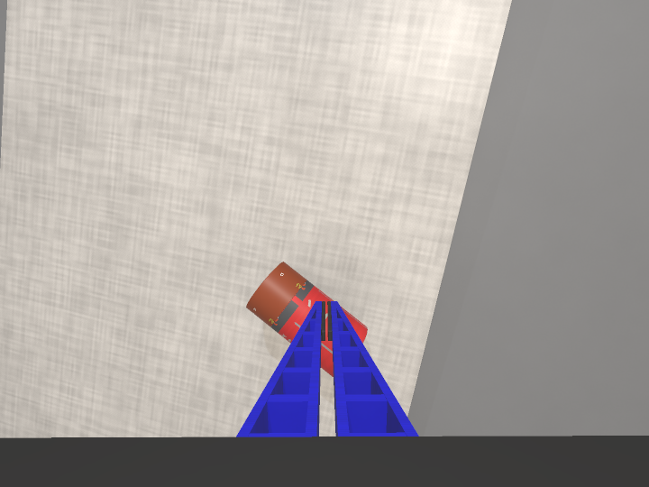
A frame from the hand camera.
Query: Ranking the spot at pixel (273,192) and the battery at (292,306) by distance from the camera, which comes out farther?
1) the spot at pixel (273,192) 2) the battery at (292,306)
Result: 1
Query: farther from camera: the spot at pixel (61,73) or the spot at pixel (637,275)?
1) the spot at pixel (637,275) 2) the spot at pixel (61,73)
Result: 2
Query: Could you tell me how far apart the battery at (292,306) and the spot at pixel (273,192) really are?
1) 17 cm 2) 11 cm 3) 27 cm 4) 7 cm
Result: 4
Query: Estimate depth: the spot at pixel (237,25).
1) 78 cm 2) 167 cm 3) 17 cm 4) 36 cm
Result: 3
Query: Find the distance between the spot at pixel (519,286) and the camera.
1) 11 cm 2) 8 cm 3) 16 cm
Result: 3
